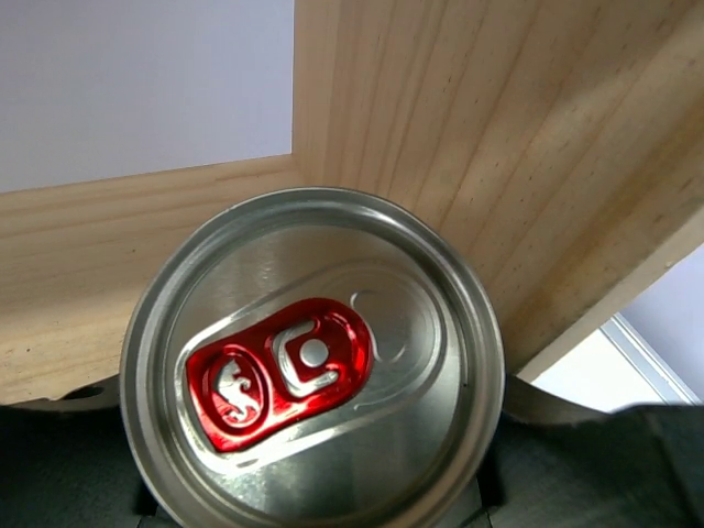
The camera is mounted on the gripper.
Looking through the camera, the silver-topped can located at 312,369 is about 70 mm away.
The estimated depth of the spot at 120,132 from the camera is 324 mm.
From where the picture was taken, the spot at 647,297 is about 509 mm away.
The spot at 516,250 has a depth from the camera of 95 mm.
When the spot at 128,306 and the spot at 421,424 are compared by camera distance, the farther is the spot at 128,306.
